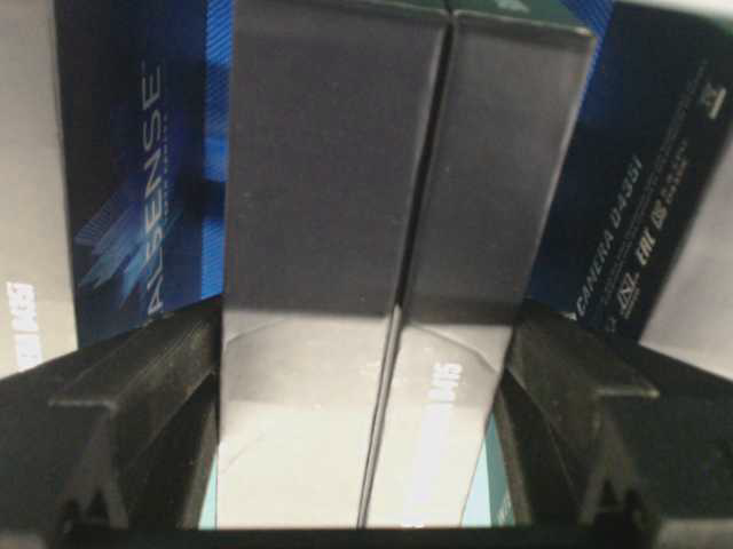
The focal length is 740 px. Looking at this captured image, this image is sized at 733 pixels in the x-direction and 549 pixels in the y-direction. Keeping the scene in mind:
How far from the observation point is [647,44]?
0.508 feet

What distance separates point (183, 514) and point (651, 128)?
110 mm

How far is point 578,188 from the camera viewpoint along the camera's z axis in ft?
0.61

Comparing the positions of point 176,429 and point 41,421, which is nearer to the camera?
point 41,421

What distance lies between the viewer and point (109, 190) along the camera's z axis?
144 millimetres

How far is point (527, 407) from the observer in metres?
0.13

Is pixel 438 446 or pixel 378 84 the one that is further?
pixel 438 446

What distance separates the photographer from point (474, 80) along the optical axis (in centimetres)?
10.4

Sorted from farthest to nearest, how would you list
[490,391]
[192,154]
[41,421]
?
[192,154], [490,391], [41,421]

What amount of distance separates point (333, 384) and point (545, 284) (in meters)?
0.09

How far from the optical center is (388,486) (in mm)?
147

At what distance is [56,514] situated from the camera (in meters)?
0.08

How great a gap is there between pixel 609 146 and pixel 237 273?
9.4cm

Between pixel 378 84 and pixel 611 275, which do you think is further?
pixel 611 275

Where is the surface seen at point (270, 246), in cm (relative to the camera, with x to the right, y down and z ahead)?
(-1.4, -0.6, 11.7)

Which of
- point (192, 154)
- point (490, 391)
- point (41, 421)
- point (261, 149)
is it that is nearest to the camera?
point (41, 421)

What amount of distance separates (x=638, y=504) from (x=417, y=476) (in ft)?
0.21

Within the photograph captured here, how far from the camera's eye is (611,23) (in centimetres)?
18.6

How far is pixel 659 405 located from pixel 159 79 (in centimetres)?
12.4

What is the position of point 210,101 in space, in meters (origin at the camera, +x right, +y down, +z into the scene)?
(-0.042, -0.050, 0.204)

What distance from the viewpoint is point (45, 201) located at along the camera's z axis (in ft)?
0.41

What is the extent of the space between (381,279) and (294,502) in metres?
0.06

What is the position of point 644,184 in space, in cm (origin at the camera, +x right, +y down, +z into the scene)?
(5.3, -1.9, 14.0)
